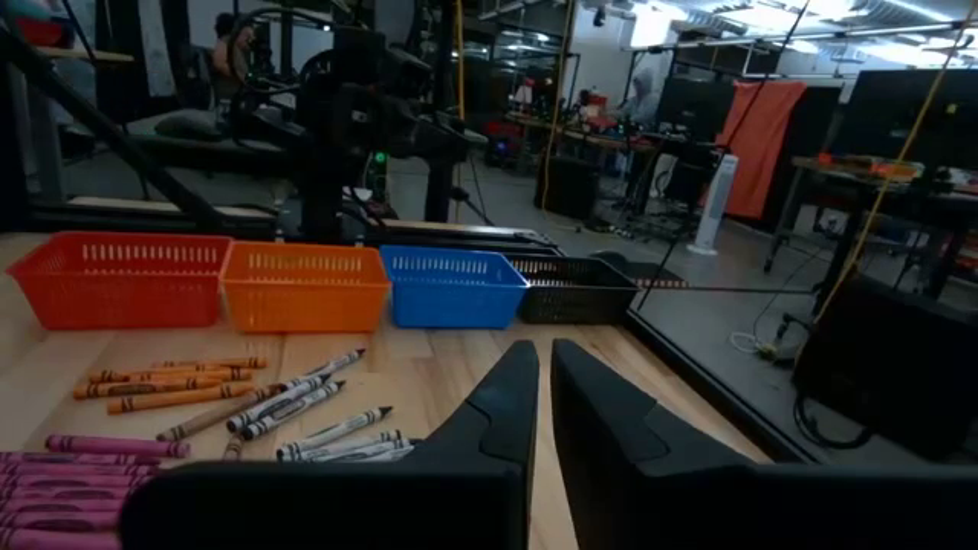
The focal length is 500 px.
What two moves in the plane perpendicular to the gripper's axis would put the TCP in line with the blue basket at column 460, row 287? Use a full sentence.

The alignment correction needed for the blue basket at column 460, row 287 in the gripper's frame is 4.6 cm left and 13.7 cm down.

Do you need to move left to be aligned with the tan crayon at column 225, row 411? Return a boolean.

True

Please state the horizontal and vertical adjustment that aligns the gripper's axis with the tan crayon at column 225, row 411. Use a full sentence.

The alignment correction needed for the tan crayon at column 225, row 411 in the tool frame is 20.3 cm left and 15.8 cm down.

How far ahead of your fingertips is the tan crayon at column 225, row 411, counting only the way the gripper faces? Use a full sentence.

In the pointing direction, the distance still to close between the jaws and the tan crayon at column 225, row 411 is 19.8 cm.

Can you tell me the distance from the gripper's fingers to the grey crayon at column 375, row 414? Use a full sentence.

Distance from the claw tips to the grey crayon at column 375, row 414 is estimated at 29.5 cm.

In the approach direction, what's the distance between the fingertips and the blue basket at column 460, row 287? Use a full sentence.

Along the gripper's pointing direction, the blue basket at column 460, row 287 lies ahead of the fingertips by 38.3 cm.

